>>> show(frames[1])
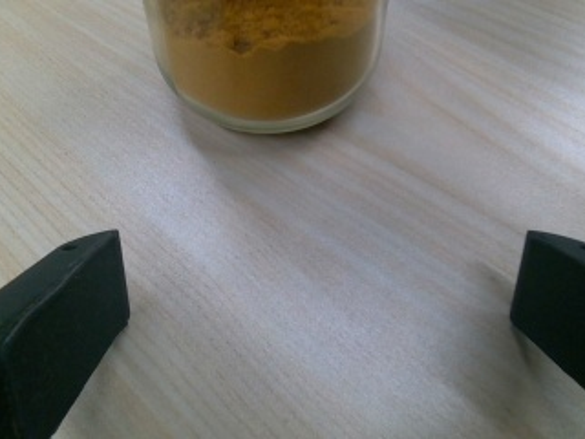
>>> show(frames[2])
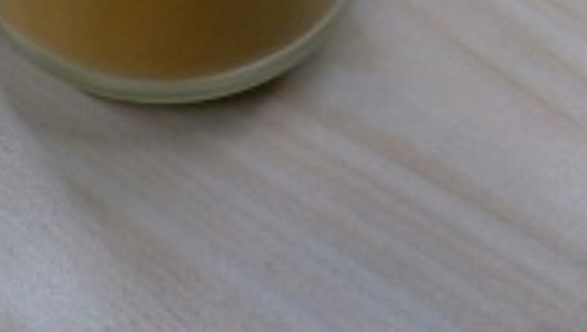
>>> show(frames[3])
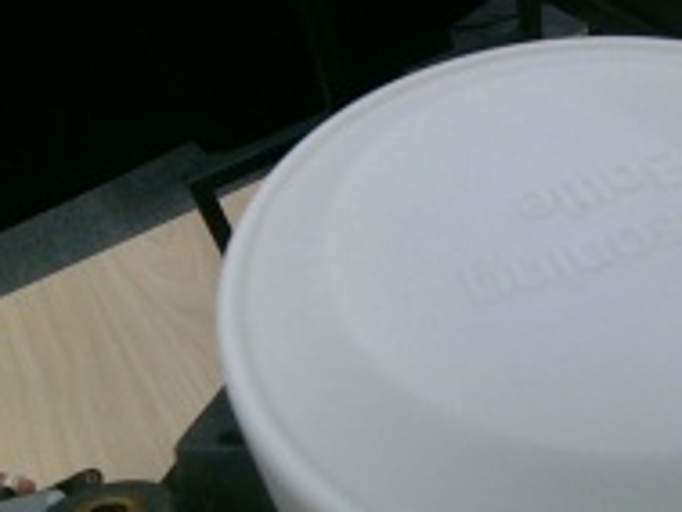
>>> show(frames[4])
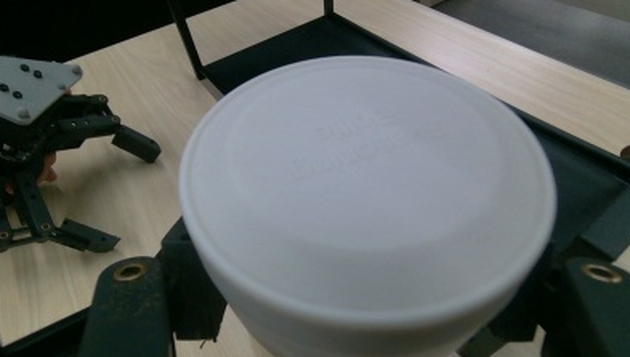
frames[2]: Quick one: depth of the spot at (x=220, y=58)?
5.8 inches
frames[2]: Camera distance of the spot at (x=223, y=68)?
5.9 inches
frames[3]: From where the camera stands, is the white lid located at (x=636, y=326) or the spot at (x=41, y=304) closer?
the white lid located at (x=636, y=326)
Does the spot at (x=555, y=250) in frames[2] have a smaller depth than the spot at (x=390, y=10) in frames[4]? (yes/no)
yes
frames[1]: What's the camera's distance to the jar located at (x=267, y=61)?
5.1 inches
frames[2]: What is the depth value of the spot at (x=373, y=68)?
6.6 inches
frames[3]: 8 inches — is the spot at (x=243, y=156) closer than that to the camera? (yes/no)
no
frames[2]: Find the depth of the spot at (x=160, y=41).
5.6 inches
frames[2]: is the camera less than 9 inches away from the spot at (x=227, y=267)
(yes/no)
yes
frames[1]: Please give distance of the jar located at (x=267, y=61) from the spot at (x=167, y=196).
2.3 inches
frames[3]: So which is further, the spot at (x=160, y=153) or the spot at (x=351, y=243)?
the spot at (x=160, y=153)
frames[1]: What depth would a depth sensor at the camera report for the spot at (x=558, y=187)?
5.7 inches
